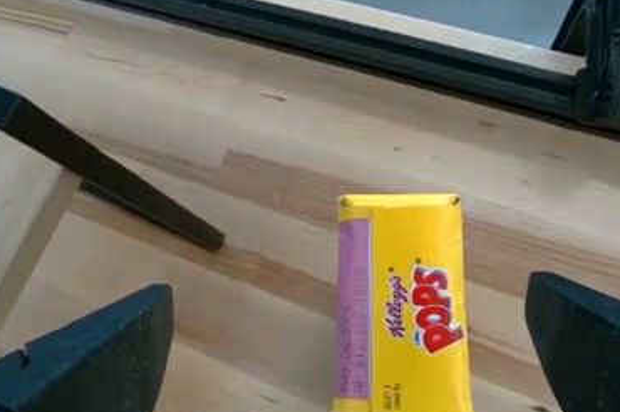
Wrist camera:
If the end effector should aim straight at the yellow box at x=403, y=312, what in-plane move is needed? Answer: right 0.022 m, down 0.033 m
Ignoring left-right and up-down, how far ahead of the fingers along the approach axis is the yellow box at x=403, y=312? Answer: 0.047 m
